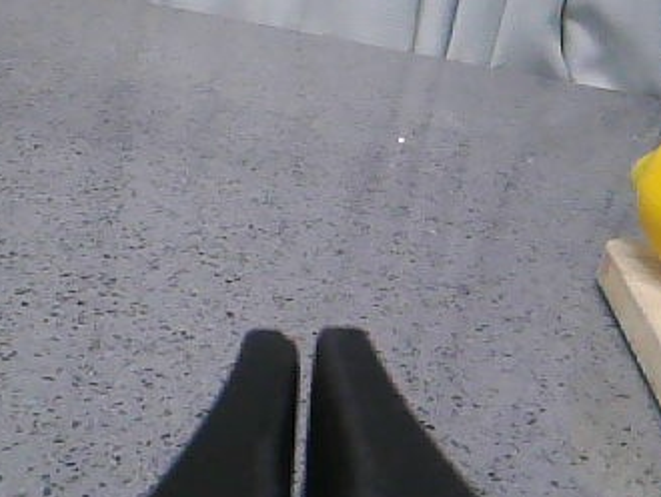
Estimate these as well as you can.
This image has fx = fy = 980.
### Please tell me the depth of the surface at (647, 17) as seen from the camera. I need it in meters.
approximately 0.689 meters

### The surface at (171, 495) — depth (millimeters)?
approximately 80 millimeters

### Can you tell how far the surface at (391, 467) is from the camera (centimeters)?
approximately 8.6 centimeters

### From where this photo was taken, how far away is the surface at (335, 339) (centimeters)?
approximately 11.1 centimeters

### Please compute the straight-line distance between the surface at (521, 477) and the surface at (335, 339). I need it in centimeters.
approximately 19.5 centimeters

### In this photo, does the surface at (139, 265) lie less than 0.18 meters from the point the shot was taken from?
no

